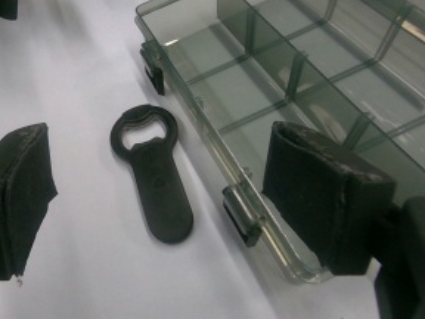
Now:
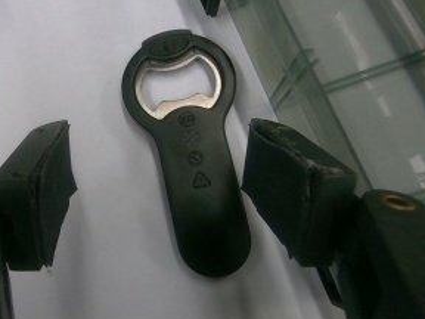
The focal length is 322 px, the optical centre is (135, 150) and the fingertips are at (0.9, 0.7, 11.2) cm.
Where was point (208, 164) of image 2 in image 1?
[163, 174]
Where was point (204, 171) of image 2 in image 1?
[160, 177]
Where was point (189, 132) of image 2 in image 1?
[151, 157]
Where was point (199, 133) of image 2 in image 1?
[157, 158]
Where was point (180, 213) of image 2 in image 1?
[148, 204]
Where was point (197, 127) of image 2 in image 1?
[155, 155]
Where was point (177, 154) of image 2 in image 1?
[144, 170]
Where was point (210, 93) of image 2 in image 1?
[163, 137]
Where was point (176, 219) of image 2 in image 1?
[145, 209]
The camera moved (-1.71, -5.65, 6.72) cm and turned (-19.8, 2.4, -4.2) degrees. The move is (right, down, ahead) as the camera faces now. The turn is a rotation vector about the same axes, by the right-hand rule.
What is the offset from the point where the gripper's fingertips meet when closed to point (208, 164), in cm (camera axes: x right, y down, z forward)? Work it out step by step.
Same point in image 1: (163, 174)
Lens distortion: small
With the camera's turn undone = (163, 174) rotated by (19.8, -2.4, 4.2) degrees = (152, 62)
Parallax in y = 62 - 164 = -102 px
Pixels from centre = 62 - 150 = -88 px
Depth = (focal length * move down - pixels from centre * move ahead) / parallax = (322 * (-5.65) - (-88) * 6.72) / (-102) = (-1819.3 - (-591.36)) / (-102) = -1227.94 / (-102) = 12.0 cm
Right of the camera = (x - centre x) * depth / focal length = (208 - 135) * 12.0 / 322 = 2.7 cm
Down from the camera = (y - centre y) * depth / focal length = (164 - 150) * 12.0 / 322 = 0.5 cm
From the fingertips = (right, down, depth) - fingertips = (2.7, 0.5, 12.0) - (0.9, 0.7, 11.2) = (1.8, -0.2, 0.8) cm
Would closing now pinch that exact spot? maybe
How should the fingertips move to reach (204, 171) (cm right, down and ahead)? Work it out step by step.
Same point in image 1: (160, 177)
Lens distortion: small
With the camera's turn undone = (160, 177) rotated by (19.8, -2.4, 4.2) degrees = (149, 65)
Parallax in y = 65 - 171 = -106 px
Pixels from centre = 65 - 150 = -85 px
Depth = (focal length * move down - pixels from centre * move ahead) / parallax = (322 * (-5.65) - (-85) * 6.72) / (-106) = (-1819.3 - (-571.2)) / (-106) = -1248.1 / (-106) = 11.8 cm
Right of the camera = (x - centre x) * depth / focal length = (204 - 135) * 11.8 / 322 = 2.5 cm
Down from the camera = (y - centre y) * depth / focal length = (171 - 150) * 11.8 / 322 = 0.8 cm
From the fingertips = (right, down, depth) - fingertips = (2.5, 0.8, 11.8) - (0.9, 0.7, 11.2) = (1.6, 0.1, 0.6) cm
Would closing now pinch that exact spot? yes
